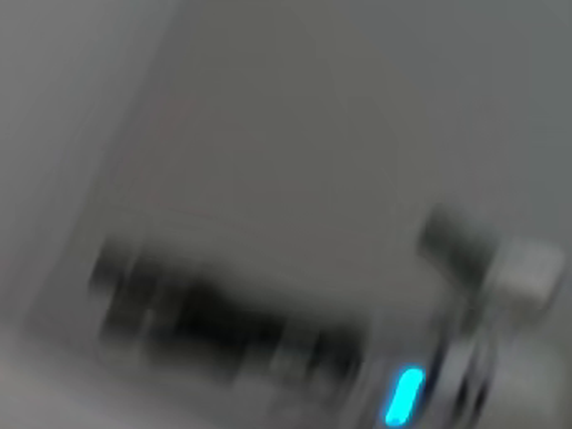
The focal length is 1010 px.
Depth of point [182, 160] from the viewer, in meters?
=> 1.011 m
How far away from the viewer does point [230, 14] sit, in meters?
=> 0.969 m
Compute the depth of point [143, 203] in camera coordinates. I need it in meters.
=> 1.027 m
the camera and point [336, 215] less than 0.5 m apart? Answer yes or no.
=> no
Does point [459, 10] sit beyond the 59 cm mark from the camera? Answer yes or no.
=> yes
